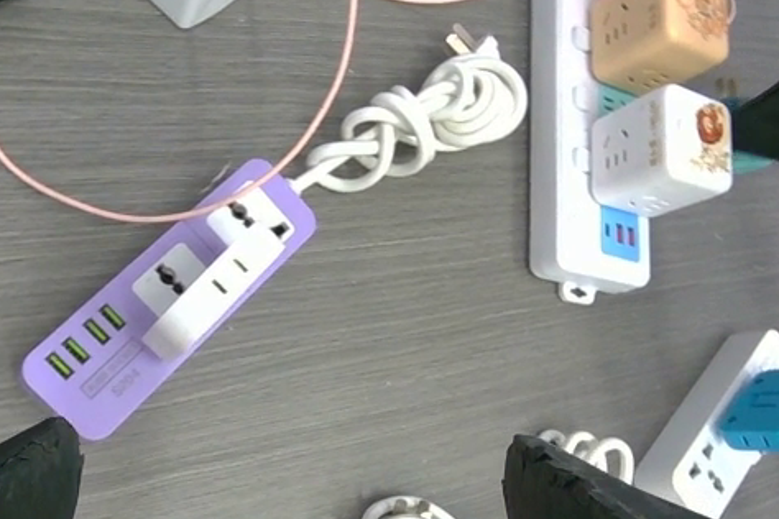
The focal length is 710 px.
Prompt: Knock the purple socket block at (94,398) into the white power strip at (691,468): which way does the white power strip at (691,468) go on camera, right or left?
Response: right

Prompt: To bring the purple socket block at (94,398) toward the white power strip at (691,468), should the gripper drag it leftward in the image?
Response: no

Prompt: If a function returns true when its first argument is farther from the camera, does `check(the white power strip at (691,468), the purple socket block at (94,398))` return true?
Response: yes

